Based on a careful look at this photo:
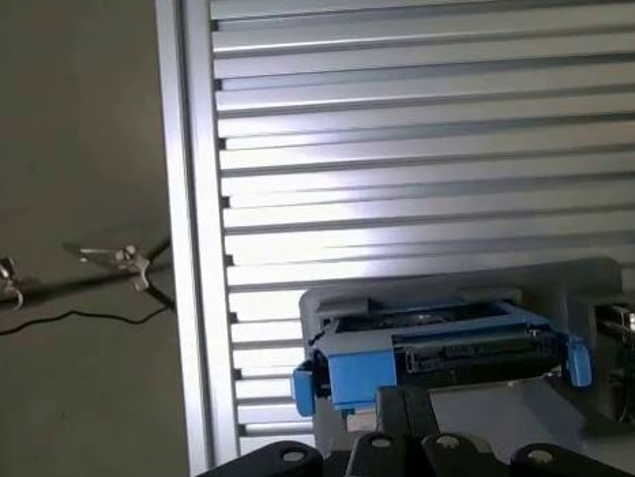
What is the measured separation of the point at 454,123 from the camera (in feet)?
1.176

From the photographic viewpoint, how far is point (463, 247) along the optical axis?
359 millimetres

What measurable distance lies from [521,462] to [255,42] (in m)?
0.338

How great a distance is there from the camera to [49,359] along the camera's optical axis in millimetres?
1370

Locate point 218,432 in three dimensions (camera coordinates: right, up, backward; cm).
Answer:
(-7.0, -13.9, -38.6)

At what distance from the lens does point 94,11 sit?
52.79 inches

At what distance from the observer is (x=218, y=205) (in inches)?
14.90

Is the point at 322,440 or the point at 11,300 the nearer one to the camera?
the point at 322,440

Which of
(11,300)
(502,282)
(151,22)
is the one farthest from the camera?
(151,22)

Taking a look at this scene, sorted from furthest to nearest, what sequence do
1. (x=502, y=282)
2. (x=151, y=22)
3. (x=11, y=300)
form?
1. (x=151, y=22)
2. (x=11, y=300)
3. (x=502, y=282)

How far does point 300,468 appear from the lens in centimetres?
9.8

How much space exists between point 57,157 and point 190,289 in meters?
1.148

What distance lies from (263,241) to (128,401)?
1120mm

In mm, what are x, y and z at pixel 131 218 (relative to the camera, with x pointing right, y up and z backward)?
(-446, 47, -1331)

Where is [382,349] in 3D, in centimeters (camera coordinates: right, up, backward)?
(2.6, -4.4, -20.9)

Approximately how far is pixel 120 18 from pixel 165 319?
729mm

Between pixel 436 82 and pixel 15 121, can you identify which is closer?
pixel 436 82

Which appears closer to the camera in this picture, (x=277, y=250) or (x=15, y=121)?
(x=277, y=250)

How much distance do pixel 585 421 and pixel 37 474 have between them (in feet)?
4.947

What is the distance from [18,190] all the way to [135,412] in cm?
62.1

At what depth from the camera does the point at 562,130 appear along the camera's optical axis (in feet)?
1.153

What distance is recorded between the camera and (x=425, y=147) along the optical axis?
36.1 centimetres

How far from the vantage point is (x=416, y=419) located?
12.6 centimetres
